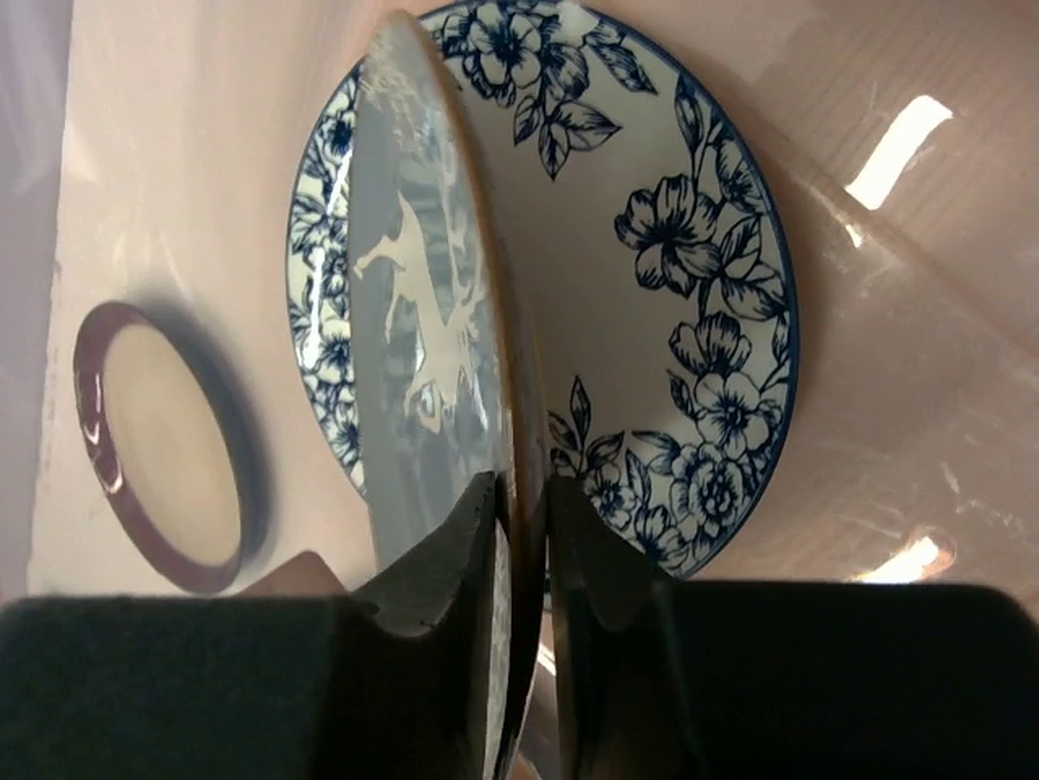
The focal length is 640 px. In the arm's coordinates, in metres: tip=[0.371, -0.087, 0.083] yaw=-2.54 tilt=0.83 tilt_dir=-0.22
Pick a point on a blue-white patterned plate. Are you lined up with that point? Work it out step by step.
Blue-white patterned plate: pixel (698, 293)
Going straight down, the gripper lands at: (658, 414)
Offset right in the picture ≈ 0.012 m
Offset up in the picture ≈ 0.040 m
Picture right, in the arm's axes = (cos(yaw), sin(yaw)) = (cos(-2.54), sin(-2.54)) = (-0.824, -0.566)
Picture up, in the arm's axes = (-sin(yaw), cos(yaw)) = (0.566, -0.824)
Move = offset right · picture right + offset up · picture up = 0.012 · (-0.824, -0.566) + 0.040 · (0.566, -0.824) = (0.013, -0.040) m
Goal = tip + move = (0.371, -0.087) + (0.013, -0.040) = (0.384, -0.127) m
Distance to move = √(0.013² + (-0.040)²) = 0.042 m
Lined up (within 0.02 m)? 0.042 ≥ 0.02, so no
